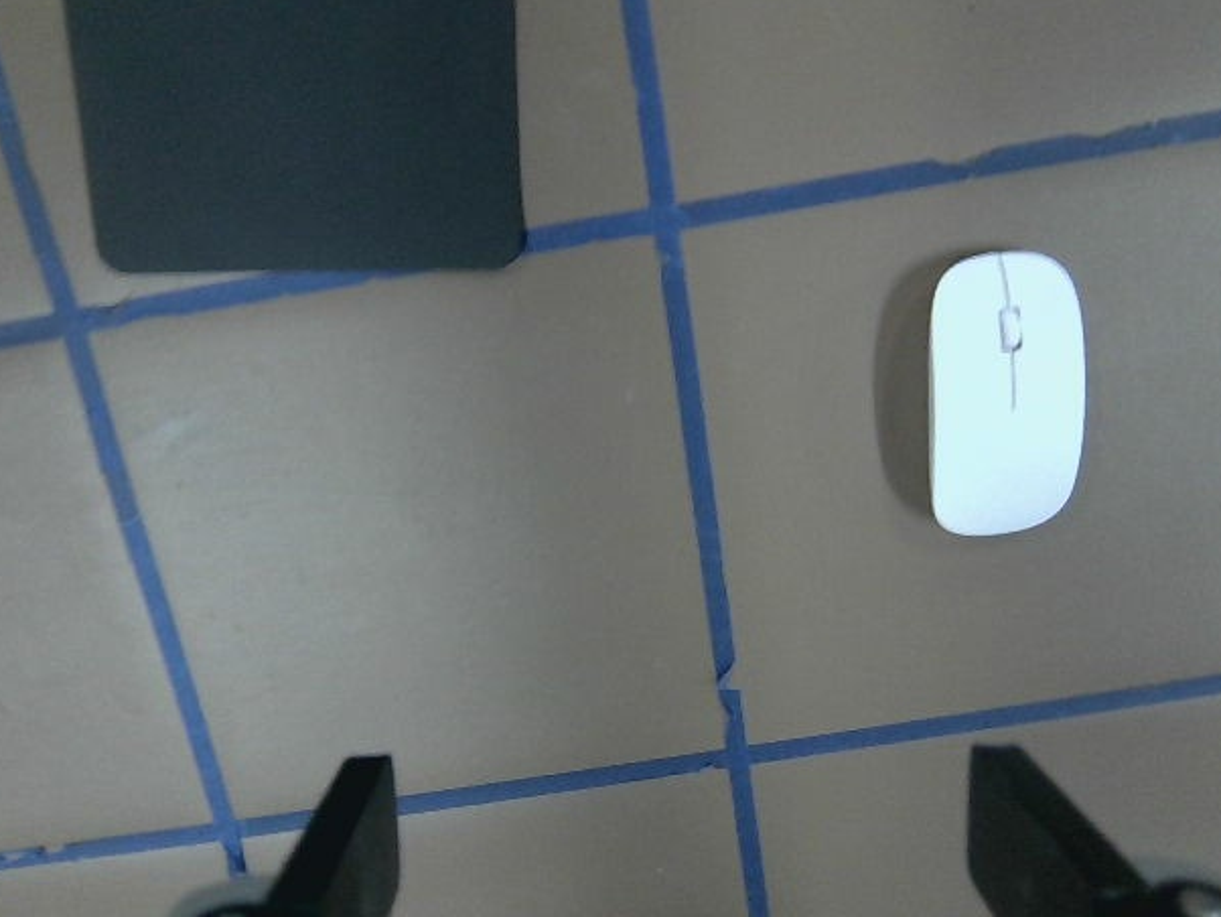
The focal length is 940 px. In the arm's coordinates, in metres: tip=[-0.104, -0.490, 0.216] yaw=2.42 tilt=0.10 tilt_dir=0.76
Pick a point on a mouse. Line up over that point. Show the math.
Mouse: pixel (1004, 398)
Spot straight below the gripper: (641, 449)
Offset right in the image ≈ 0.137 m
Offset up in the image ≈ 0.023 m
Image right, in the arm's axes = (cos(yaw), sin(yaw)) = (cos(2.42), sin(2.42)) = (-0.751, 0.661)
Image up, in the arm's axes = (-sin(yaw), cos(yaw)) = (-0.661, -0.751)
Move = offset right · image right + offset up · image up = 0.137 · (-0.751, 0.661) + 0.023 · (-0.661, -0.751) = (-0.118, 0.073) m
Target = tip + move = (-0.104, -0.490) + (-0.118, 0.073) = (-0.222, -0.417) m
Length of the move = √((-0.118)² + 0.073²) = 0.139 m
Lined up before the move (within 0.02 m)? 0.139 ≥ 0.02, so no
